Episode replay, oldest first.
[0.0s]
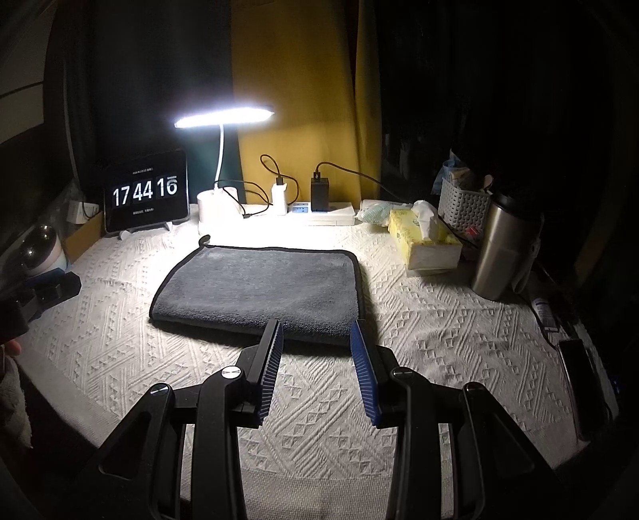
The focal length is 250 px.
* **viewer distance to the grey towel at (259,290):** 34.6 cm
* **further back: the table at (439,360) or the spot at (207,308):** the spot at (207,308)
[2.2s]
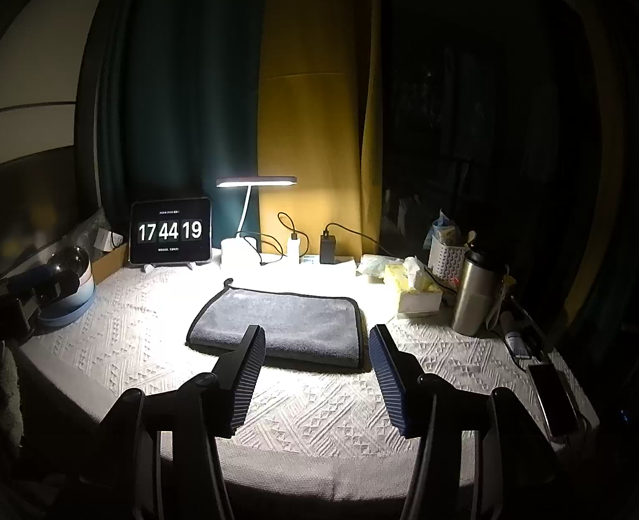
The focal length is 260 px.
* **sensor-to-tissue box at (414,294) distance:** 46.8 cm
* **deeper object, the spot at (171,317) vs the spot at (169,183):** the spot at (169,183)
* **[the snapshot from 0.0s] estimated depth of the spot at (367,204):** 54.5 cm
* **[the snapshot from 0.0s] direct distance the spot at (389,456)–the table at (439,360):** 13.4 cm
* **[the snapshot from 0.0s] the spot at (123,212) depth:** 47.2 cm
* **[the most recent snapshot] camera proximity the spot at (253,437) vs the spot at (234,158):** the spot at (253,437)
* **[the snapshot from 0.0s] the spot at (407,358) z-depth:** 26.2 cm
